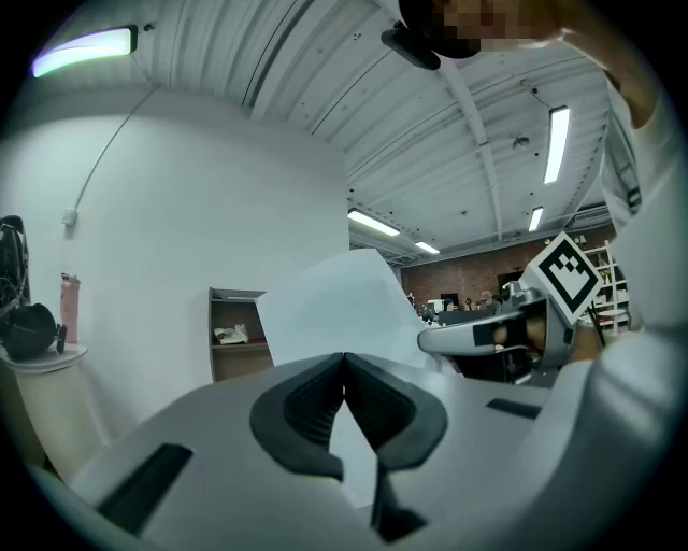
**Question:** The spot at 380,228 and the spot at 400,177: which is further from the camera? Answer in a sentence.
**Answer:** It's the spot at 380,228.

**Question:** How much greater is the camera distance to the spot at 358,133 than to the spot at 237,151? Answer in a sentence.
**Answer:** That's about 0.52 meters.

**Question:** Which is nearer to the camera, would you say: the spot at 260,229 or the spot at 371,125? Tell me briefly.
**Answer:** Closer: the spot at 260,229

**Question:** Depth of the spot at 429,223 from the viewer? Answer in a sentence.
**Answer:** That's 3.19 meters.

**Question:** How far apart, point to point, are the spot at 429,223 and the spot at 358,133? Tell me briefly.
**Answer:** ~2.52 meters

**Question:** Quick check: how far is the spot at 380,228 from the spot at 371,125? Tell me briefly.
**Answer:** Estimated: 1.55 meters.

